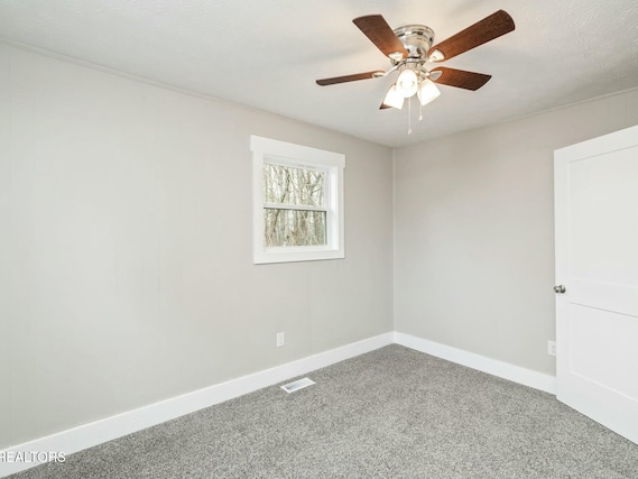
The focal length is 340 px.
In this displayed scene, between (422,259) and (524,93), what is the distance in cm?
195

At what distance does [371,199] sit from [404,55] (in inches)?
90.1

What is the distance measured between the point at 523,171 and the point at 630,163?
903mm

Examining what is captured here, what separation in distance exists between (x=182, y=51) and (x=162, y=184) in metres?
0.93

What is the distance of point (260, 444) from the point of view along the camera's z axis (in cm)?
219

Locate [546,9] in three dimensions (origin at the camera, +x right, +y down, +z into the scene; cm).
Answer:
(111, -112, 163)

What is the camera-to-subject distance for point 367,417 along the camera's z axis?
2.49 m

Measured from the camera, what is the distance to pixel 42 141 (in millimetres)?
2054

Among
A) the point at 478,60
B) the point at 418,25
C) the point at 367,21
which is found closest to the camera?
the point at 367,21

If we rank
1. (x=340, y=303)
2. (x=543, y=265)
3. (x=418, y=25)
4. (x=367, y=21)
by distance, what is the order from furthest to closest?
(x=340, y=303) > (x=543, y=265) > (x=418, y=25) > (x=367, y=21)

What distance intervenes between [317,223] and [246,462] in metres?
2.24

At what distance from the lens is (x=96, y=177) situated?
2235mm

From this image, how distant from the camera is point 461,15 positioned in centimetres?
166

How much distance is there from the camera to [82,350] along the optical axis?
218 cm

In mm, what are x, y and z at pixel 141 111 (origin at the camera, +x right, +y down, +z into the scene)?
(-1256, -908, 2412)

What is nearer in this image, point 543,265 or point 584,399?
point 584,399

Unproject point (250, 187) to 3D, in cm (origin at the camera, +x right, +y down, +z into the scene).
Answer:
(-60, -45, 296)

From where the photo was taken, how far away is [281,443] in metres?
2.20

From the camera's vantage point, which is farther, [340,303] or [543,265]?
[340,303]

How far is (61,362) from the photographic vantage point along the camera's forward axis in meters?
2.11

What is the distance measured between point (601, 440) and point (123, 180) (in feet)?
11.9

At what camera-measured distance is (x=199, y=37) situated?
74.1 inches

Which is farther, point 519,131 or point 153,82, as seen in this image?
point 519,131
